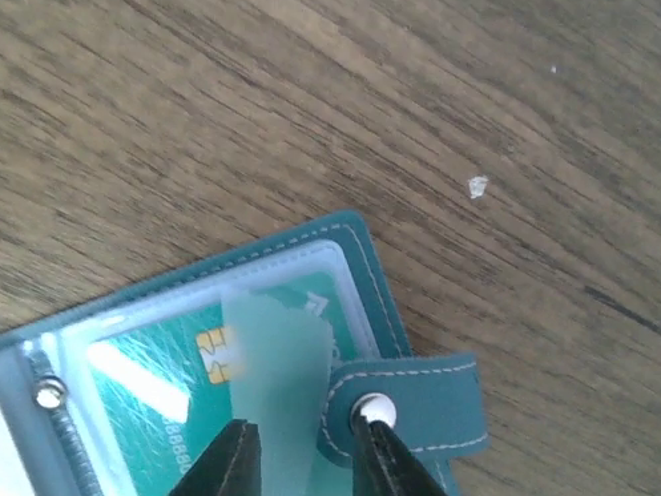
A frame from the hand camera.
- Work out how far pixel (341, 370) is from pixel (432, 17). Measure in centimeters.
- 8.7 cm
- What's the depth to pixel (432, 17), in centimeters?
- 12.8 cm
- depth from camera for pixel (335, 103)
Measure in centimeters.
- 12.3 cm
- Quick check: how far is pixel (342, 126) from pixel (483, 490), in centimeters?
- 9.6 cm
